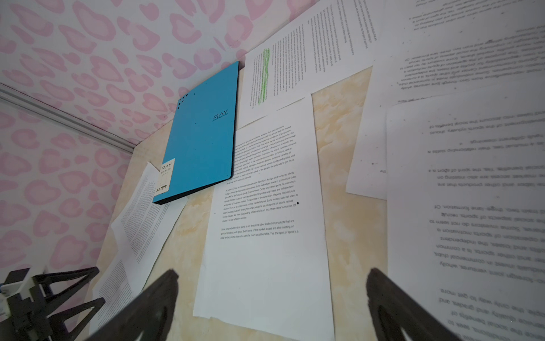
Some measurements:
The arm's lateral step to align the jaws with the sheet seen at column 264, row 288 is 6 millimetres left.
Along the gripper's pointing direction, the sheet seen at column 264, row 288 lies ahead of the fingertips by 89 millimetres.
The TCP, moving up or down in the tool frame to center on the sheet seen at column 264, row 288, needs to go 141 millimetres down.
